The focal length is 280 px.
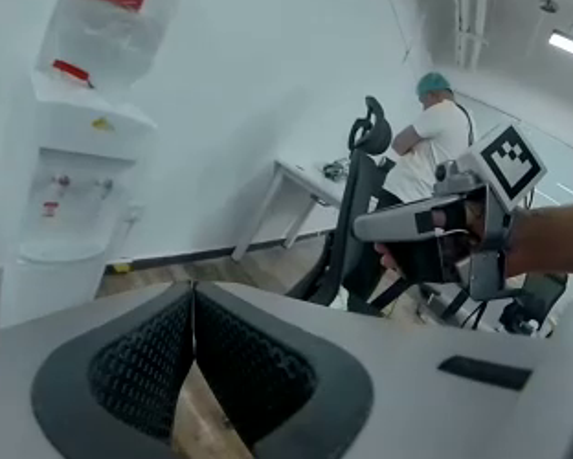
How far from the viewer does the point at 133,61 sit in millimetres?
463

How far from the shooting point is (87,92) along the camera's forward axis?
0.439 metres

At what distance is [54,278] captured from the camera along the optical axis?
1.975ft

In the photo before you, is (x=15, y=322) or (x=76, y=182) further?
(x=15, y=322)

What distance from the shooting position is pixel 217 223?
1606mm

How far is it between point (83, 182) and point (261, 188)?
4.230 feet

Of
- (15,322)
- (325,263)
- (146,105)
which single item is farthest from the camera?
(325,263)

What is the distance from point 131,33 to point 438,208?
603 mm

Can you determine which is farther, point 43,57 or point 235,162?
point 235,162

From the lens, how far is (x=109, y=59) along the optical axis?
41.7 centimetres

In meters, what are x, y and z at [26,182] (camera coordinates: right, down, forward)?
(-0.516, -0.062, 0.397)

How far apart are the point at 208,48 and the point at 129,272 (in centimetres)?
112.2

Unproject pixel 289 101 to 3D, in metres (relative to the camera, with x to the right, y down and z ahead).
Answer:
(0.044, -0.695, 1.456)

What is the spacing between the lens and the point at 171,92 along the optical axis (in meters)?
0.852

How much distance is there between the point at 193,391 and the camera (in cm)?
100.2

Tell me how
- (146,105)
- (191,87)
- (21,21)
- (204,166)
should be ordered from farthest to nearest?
(204,166)
(191,87)
(146,105)
(21,21)

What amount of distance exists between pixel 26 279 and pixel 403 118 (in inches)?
164.00

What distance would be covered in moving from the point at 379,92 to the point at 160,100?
7.398ft

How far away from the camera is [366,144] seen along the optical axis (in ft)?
3.047

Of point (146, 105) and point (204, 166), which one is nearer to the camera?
point (146, 105)

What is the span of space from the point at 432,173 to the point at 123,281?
1.637 m

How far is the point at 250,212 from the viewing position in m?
1.818

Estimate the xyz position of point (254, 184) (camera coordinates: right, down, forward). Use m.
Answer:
(-0.185, -0.264, 1.661)
